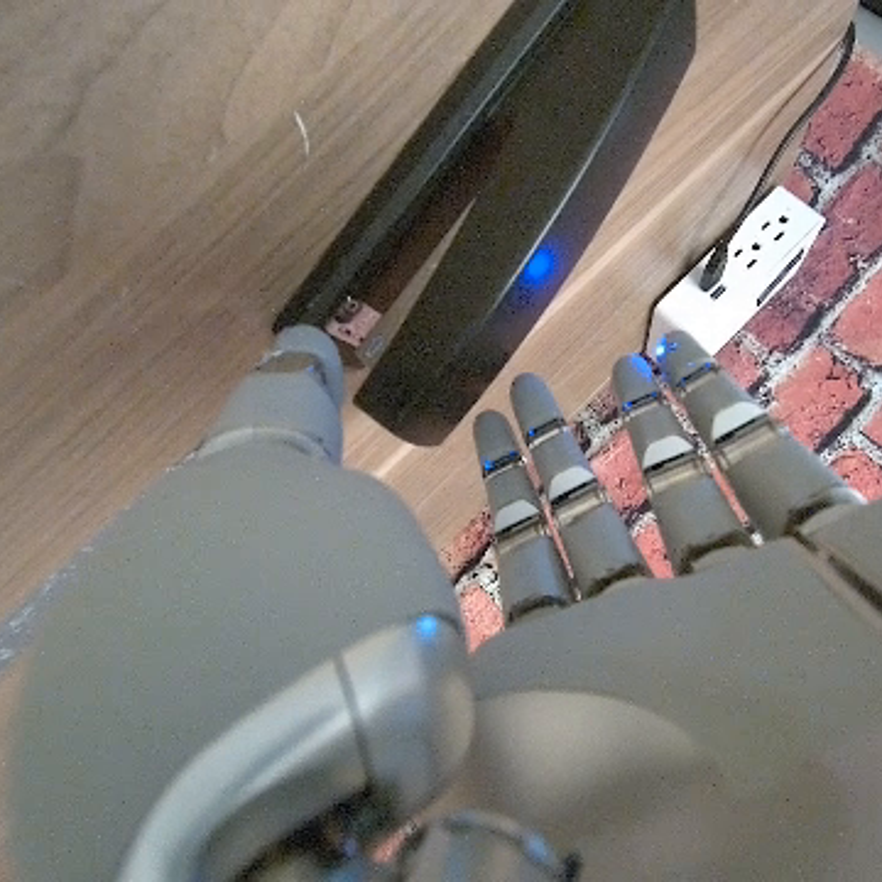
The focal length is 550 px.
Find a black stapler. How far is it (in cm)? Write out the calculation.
Position in the image: (498, 187)
Endpoints: (419, 126), (584, 248)
Size in the image = √((584 - 419)² + (248 - 126)²) = 205 px
True size ≈ 5.9 cm
Depth = focal length · true size / size in the image = 550 · 5.9 / 205 = 15.8 cm
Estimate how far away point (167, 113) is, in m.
0.12
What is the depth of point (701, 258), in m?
0.42
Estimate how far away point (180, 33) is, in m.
0.11
